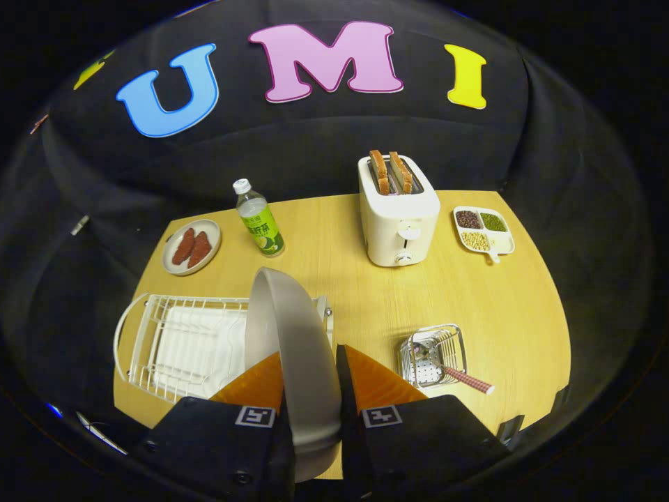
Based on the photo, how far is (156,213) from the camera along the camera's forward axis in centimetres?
66.3

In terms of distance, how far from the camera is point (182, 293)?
0.453m

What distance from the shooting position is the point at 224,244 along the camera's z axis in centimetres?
55.2

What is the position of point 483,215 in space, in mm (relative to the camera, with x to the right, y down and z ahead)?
(394, -113, 505)

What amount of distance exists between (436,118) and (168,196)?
89.5 centimetres

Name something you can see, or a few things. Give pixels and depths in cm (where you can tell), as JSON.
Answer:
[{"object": "red chequered handle", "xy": [459, 376]}, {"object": "round grey plate", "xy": [288, 335]}, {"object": "small wire basket", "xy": [431, 355]}, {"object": "wooden table", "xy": [497, 307], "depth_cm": 35.6}, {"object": "white wire dish rack", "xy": [177, 345]}]

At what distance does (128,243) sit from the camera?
0.685 meters

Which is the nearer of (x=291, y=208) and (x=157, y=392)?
(x=157, y=392)

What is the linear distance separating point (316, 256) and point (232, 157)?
1.313ft

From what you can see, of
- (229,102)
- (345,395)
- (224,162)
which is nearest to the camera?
(345,395)

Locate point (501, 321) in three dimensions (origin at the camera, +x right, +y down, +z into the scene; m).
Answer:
(0.327, 0.151, 0.334)

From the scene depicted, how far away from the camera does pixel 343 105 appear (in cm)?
46.1

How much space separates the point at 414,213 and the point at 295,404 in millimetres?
327

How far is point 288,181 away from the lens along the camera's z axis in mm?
640

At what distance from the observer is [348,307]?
40.3cm

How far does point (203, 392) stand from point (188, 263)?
364 millimetres

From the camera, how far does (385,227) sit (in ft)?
1.175

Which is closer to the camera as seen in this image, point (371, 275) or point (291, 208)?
point (371, 275)
